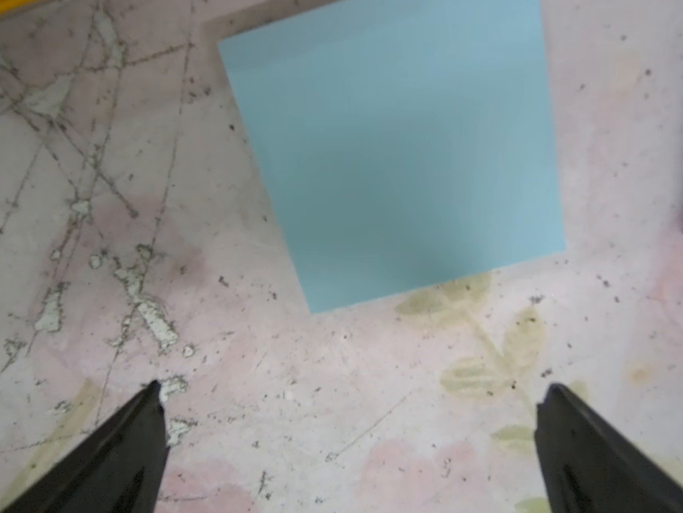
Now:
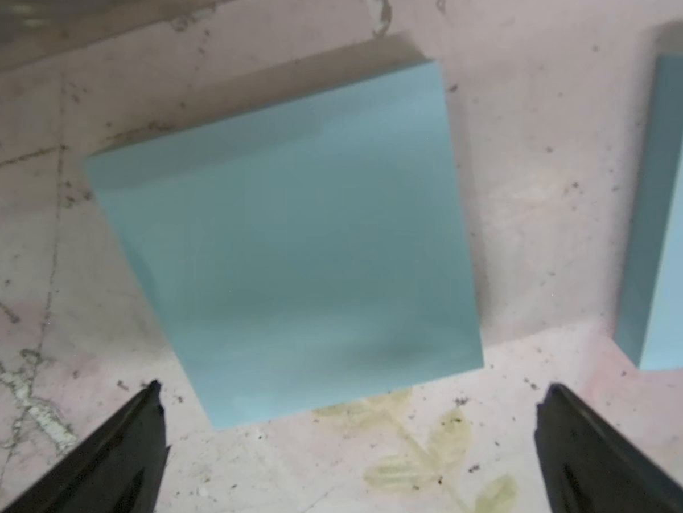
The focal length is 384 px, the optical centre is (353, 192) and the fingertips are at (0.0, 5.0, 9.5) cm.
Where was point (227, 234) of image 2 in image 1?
[336, 114]
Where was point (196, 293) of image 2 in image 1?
[304, 174]
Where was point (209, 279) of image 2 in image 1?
[318, 159]
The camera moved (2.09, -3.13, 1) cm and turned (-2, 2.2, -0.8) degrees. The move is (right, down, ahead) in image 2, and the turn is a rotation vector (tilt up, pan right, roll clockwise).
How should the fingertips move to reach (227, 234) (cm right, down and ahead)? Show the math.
In image 1: (336, 114)
Lens distortion: small
Without the rotation = (336, 114) rotated by (2, -2.2, 0.8) degrees = (322, 99)
Parallax in y = 99 - 234 = -135 px
Pixels from centre = 99 - 192 = -93 px
Depth = (focal length × move down - pixels from centre × move ahead) / parallax = (384 × (-3.13) - (-93) × 1) / (-135) = (-1201.92 - (-93)) / (-135) = -1108.92 / (-135) = 8.2 cm
Right of the camera = (x - centre x) × depth / focal length = (227 - 353) × 8.2 / 384 = -2.7 cm
Down from the camera = (y - centre y) × depth / focal length = (234 - 192) × 8.2 / 384 = 0.9 cm
Offset = (right, down, depth) - fingertips = (-2.7, 0.9, 8.2) - (0.0, 5.0, 9.5) = (-2.7, -4.1, -1.3) cm
If I closed now, would that point be between the fingertips? no
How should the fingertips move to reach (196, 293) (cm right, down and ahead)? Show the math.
In image 1: (304, 174)
Lens distortion: small
Without the rotation = (304, 174) rotated by (2, -2.2, 0.8) degrees = (289, 160)
Parallax in y = 160 - 293 = -133 px
Pixels from centre = 160 - 192 = -32 px
Depth = (focal length × move down - pixels from centre × move ahead) / parallax = (384 × (-3.13) - (-32) × 1) / (-133) = (-1201.92 - (-32)) / (-133) = -1169.92 / (-133) = 8.8 cm
Right of the camera = (x - centre x) × depth / focal length = (196 - 353) × 8.8 / 384 = -3.6 cm
Down from the camera = (y - centre y) × depth / focal length = (293 - 192) × 8.8 / 384 = 2.3 cm
Offset = (right, down, depth) - fingertips = (-3.6, 2.3, 8.8) - (0.0, 5.0, 9.5) = (-3.6, -2.7, -0.7) cm
If I closed now, would that point be between the fingertips? no
